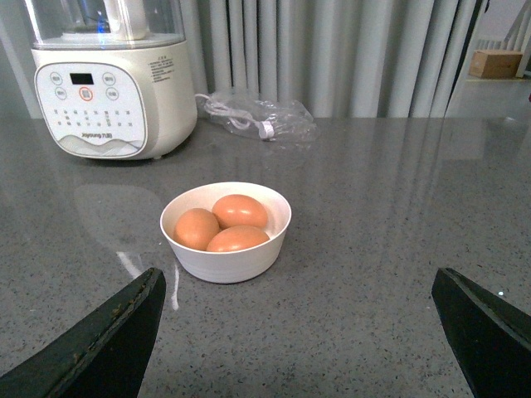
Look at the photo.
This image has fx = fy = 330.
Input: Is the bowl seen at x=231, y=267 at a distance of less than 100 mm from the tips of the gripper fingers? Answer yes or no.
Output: no
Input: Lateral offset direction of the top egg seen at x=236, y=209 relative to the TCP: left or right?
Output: left
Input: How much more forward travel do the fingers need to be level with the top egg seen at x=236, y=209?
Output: 194 mm
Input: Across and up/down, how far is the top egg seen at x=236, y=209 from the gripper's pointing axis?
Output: left by 37 mm, down by 93 mm
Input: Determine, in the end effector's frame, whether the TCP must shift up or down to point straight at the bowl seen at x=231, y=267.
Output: down
